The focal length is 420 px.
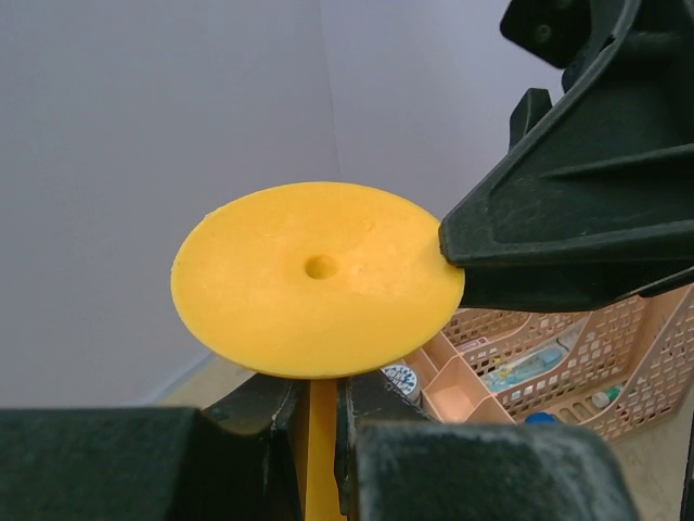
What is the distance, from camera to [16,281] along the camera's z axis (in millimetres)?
534

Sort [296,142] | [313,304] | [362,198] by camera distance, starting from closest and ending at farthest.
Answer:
[313,304] < [362,198] < [296,142]

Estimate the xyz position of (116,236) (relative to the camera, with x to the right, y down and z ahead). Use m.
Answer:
(-0.349, -0.042, 0.619)

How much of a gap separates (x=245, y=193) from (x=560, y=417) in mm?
633

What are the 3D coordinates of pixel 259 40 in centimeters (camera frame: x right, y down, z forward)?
(-16.0, -38.4, 72.0)

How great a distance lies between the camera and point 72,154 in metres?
0.546

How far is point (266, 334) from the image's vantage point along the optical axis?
9.4cm

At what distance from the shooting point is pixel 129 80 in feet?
1.886

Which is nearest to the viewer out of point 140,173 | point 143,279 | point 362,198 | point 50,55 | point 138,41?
point 362,198

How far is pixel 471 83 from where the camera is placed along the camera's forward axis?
710 mm

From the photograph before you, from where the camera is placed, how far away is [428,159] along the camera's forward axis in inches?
32.69

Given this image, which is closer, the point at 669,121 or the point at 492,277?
the point at 669,121

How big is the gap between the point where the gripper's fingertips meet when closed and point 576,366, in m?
0.552

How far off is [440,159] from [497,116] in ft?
0.447

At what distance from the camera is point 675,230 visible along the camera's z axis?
9.7 cm

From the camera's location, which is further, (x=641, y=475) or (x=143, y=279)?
(x=143, y=279)

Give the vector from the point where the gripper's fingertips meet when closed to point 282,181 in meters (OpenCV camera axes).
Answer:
(-0.133, -0.191, 0.702)

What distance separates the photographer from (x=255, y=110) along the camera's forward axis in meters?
0.753

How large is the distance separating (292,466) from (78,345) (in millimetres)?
687

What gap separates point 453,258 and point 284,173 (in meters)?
0.782

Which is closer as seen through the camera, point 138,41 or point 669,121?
point 669,121

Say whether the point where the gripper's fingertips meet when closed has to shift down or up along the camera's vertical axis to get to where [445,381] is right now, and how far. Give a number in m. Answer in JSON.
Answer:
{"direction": "down", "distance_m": 0.149}

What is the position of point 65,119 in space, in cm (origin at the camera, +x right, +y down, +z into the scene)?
(-36.4, -18.3, 52.9)

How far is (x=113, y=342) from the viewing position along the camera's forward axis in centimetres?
65.8

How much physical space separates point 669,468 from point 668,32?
0.609 meters

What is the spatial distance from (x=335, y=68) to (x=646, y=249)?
0.850m

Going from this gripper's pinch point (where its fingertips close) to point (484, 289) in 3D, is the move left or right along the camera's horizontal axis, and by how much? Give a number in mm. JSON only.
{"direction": "right", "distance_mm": 54}
